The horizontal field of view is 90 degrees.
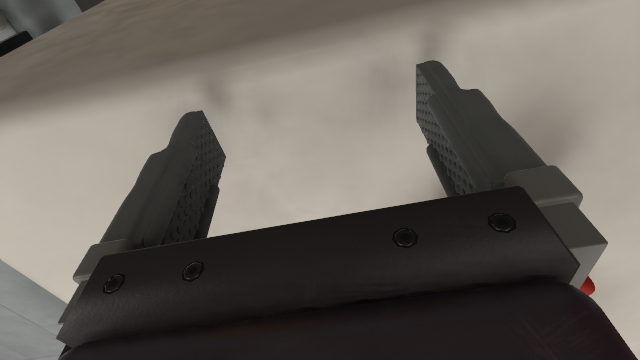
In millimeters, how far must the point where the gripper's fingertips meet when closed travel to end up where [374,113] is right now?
40

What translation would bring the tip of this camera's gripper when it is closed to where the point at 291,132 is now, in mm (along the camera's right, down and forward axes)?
(-12, 4, 28)

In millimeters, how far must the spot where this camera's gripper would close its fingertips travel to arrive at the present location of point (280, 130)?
33

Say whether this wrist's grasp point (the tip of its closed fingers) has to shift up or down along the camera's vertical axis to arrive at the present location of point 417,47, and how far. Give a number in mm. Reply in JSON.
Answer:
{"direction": "up", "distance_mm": 31}

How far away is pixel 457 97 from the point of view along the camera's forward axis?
0.109 m

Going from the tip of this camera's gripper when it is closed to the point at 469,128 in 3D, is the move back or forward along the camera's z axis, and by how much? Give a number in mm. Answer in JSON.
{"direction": "back", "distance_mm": 53}

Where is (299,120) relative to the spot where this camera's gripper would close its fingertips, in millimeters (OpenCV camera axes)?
(-7, -2, 23)

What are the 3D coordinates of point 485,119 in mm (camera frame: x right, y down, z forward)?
(50, -18, 98)

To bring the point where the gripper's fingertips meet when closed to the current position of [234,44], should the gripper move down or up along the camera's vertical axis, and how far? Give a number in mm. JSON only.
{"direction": "up", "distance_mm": 37}

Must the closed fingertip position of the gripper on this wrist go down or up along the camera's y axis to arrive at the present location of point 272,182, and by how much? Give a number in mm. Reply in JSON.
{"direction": "down", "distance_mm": 32}

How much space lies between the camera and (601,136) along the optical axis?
0.619ft

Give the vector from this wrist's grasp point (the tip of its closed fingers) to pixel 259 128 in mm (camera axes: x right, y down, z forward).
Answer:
(-29, 2, 26)

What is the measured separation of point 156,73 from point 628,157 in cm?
27.8

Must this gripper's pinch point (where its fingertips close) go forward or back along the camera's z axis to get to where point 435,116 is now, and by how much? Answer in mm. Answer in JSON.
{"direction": "back", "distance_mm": 40}

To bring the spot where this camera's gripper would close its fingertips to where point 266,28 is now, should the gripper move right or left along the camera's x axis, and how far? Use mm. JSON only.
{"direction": "left", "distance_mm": 24}

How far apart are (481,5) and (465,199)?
12.1cm

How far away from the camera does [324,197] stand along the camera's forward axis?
8.39 inches

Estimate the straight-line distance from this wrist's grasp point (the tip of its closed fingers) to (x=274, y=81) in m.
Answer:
0.027

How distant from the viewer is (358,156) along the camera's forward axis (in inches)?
7.54

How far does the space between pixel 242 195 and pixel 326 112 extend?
8.0cm
